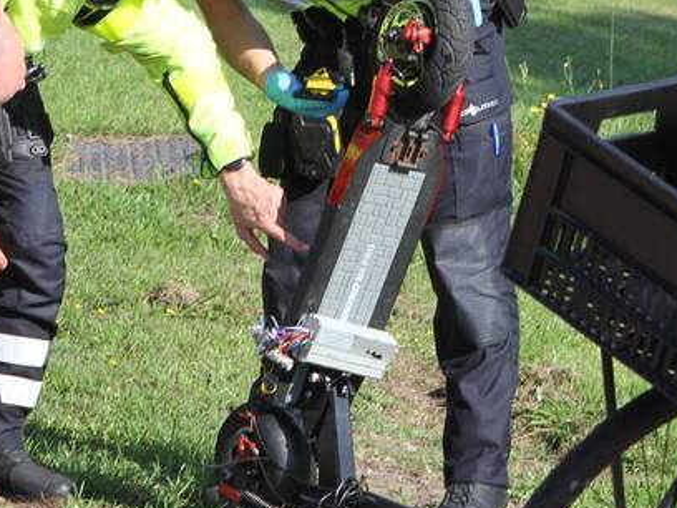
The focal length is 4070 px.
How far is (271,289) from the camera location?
30.2 feet

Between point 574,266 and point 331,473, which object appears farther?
point 331,473

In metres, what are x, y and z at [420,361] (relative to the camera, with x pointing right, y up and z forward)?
(0.24, -0.31, 11.74)

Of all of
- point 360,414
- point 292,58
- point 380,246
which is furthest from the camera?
point 292,58

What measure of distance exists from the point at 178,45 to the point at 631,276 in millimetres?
2707

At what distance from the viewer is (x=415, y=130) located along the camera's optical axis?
7.83 m

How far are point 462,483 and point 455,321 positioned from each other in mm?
375

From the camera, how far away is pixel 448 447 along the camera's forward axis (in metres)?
9.14

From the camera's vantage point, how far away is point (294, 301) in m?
8.06

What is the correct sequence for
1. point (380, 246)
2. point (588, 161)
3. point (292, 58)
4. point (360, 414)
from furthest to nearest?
point (292, 58) → point (360, 414) → point (380, 246) → point (588, 161)

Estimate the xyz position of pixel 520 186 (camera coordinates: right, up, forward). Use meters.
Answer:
(0.65, 0.24, 14.55)

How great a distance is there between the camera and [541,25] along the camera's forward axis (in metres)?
20.2

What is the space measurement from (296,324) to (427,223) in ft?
2.91

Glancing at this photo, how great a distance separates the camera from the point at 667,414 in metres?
6.53

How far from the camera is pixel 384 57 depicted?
7.74 m

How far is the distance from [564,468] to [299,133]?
2.31 meters

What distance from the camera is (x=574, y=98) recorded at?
6.42 meters

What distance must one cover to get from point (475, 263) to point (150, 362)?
2.37 m

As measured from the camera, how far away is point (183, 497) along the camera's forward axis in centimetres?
949

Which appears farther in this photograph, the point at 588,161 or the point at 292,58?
the point at 292,58

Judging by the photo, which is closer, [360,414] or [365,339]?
[365,339]

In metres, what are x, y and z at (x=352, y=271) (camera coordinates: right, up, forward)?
(0.03, -0.03, 7.95)

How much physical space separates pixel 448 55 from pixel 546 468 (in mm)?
2808
